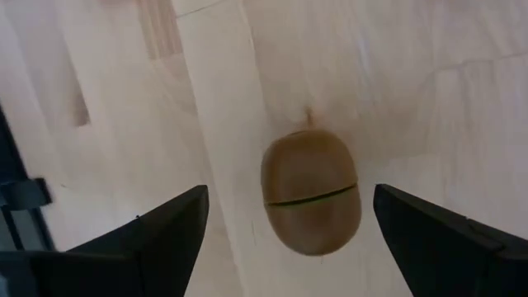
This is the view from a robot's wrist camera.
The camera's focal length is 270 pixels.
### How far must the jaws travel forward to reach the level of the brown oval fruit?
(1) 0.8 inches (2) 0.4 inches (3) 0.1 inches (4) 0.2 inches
1

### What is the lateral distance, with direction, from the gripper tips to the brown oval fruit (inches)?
right 0.4 inches

